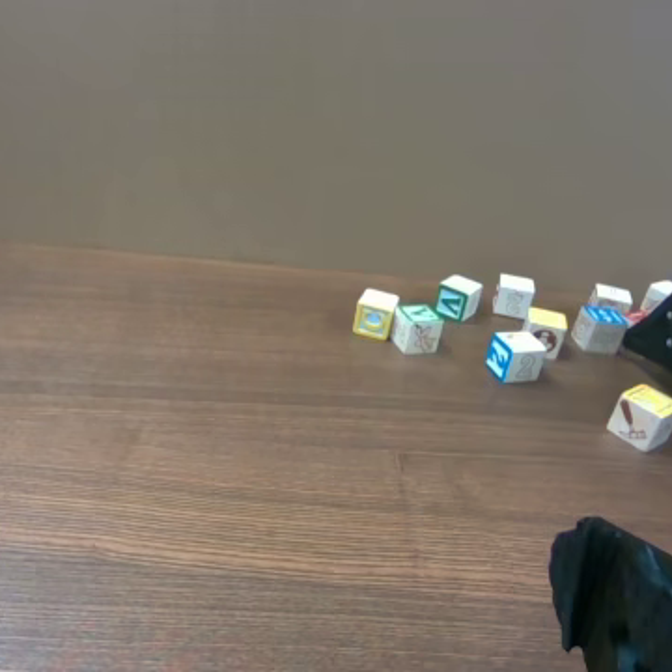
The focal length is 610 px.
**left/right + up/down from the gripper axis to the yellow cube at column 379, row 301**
Move 89 millimeters right and 127 millimeters down.

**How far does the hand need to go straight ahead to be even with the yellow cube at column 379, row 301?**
407 millimeters along the approach axis.

